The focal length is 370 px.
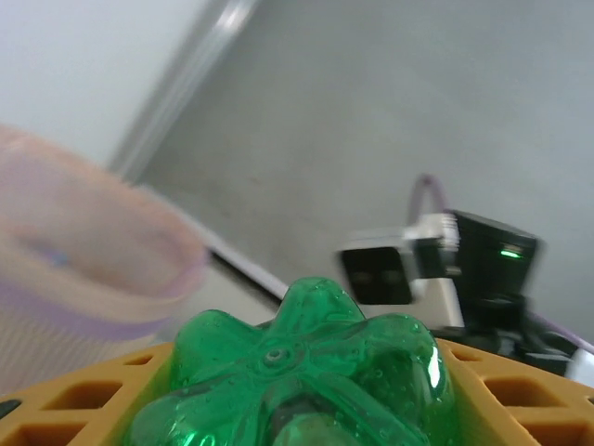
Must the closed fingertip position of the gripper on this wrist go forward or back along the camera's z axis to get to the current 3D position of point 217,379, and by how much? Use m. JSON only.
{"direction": "back", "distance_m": 0.030}

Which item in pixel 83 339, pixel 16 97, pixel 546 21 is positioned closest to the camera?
pixel 83 339

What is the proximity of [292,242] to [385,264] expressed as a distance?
608mm

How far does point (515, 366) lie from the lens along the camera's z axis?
0.236 feet

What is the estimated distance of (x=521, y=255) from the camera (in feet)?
0.85

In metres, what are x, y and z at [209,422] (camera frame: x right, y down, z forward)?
(-0.013, 0.030, 0.055)

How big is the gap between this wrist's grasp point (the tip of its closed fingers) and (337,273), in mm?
719

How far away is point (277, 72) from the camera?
0.79 m

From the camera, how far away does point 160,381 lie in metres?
0.07

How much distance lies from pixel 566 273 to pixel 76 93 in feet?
3.16

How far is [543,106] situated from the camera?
72.2 cm

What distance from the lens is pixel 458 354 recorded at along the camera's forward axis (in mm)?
81

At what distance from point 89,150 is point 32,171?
0.32 metres

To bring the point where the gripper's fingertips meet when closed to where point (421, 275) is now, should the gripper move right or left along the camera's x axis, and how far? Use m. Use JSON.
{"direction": "right", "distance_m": 0.071}

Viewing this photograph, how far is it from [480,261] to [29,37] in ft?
1.81

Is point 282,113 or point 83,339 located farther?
point 282,113

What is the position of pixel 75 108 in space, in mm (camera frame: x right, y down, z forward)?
(-349, -184, 581)

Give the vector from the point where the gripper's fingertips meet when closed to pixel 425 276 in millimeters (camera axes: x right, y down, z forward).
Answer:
(73, -5, 111)

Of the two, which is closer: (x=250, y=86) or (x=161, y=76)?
(x=161, y=76)

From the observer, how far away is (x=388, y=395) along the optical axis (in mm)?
61

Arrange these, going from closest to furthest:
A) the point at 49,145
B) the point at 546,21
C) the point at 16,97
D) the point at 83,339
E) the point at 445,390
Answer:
the point at 445,390, the point at 83,339, the point at 49,145, the point at 16,97, the point at 546,21

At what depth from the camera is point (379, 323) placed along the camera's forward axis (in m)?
0.07

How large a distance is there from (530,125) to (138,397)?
2.838 ft

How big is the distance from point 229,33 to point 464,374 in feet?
2.78

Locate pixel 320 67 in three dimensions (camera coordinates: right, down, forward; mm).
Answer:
(59, -332, 778)

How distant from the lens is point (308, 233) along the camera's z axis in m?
0.81
